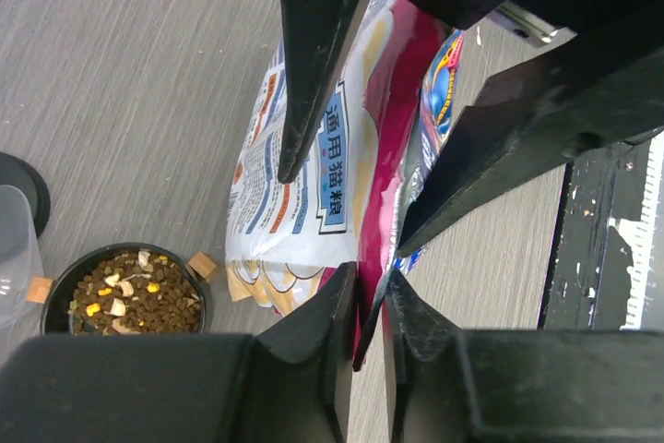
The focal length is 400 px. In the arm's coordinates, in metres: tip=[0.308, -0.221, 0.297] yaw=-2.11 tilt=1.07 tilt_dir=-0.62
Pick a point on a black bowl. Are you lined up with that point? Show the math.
Black bowl: at (55, 318)
Spot straight below the gripper: (365, 271)
Error right in the image ~ -0.234 m
Error up in the image ~ -0.028 m
Image right, in the arm's axes = (cos(yaw), sin(yaw)) = (cos(-2.11), sin(-2.11)) = (-0.513, -0.858)
Image up, in the arm's axes = (-sin(yaw), cos(yaw)) = (0.858, -0.513)
Move = error right * image right + error up * image up = -0.234 * (-0.513, -0.858) + (-0.028) * (0.858, -0.513) = (0.096, 0.215) m
Goal = tip + move = (0.308, -0.221) + (0.096, 0.215) = (0.404, -0.006) m
Distance to move = sqrt(0.096**2 + 0.215**2) = 0.235 m
Lined up (within 0.02 m)? 0.235 >= 0.02, so no
